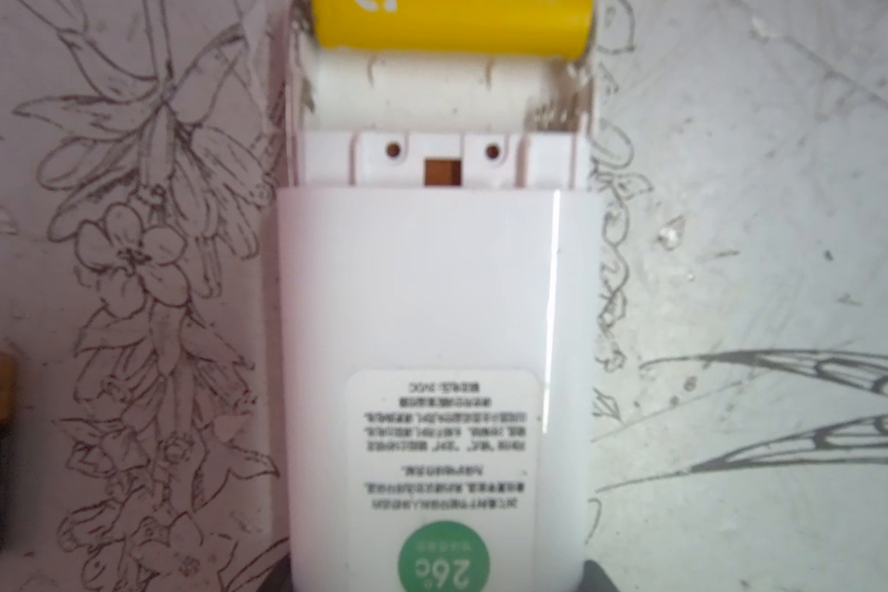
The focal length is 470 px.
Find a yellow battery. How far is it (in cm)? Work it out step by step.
Pixel: (452, 10)
Opposite edges: (310, 8), (592, 21)
Span in the image = sqrt((592 - 310)^2 + (21 - 8)^2) = 282 px
Physical span: about 4.5 cm
Depth = focal length * physical span / span in the image = 470 * 4.5 / 282 = 7.5 cm
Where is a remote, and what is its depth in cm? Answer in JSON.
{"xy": [429, 386], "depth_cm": 7.6}
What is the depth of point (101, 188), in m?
0.091
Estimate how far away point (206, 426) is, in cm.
9.7
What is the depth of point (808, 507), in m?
0.097
